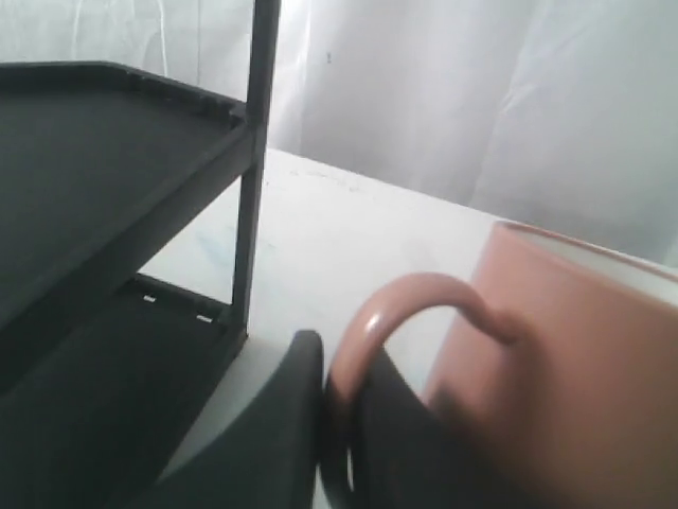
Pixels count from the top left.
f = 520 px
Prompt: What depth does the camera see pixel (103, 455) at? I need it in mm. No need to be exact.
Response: 298 mm

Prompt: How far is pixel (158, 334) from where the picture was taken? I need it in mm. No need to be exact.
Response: 374 mm

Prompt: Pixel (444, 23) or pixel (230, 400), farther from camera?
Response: pixel (444, 23)

